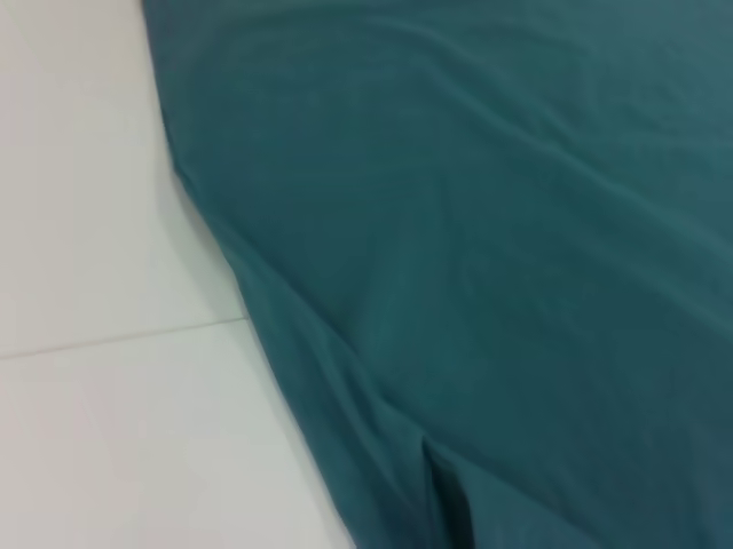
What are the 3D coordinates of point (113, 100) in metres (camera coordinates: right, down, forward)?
(-0.137, -0.100, 0.395)

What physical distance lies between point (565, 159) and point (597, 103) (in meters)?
0.066

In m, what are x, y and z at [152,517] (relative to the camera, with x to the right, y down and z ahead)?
(-0.073, 0.085, 0.248)

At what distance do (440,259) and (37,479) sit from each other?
0.196 meters

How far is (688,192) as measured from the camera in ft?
1.295

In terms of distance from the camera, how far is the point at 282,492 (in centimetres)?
25.9

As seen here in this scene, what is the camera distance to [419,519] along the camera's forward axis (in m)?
0.254

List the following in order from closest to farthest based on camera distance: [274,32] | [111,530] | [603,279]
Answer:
[111,530] < [603,279] < [274,32]

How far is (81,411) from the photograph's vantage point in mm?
271

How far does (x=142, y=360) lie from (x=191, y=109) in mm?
167

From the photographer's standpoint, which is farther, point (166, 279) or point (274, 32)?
point (274, 32)

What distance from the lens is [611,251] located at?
35.7 centimetres

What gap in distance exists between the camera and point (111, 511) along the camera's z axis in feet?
0.814

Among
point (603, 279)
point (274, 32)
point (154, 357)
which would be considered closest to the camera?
point (154, 357)

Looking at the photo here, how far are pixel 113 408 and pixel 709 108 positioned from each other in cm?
40.1

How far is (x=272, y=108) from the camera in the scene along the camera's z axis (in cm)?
40.3

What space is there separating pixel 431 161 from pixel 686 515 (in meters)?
0.214

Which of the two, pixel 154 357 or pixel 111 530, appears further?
pixel 154 357

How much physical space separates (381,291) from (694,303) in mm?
152

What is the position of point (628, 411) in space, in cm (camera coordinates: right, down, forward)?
(11.2, 5.6, 29.4)

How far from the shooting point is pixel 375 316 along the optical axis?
1.026 ft

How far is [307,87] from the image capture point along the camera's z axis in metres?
0.420
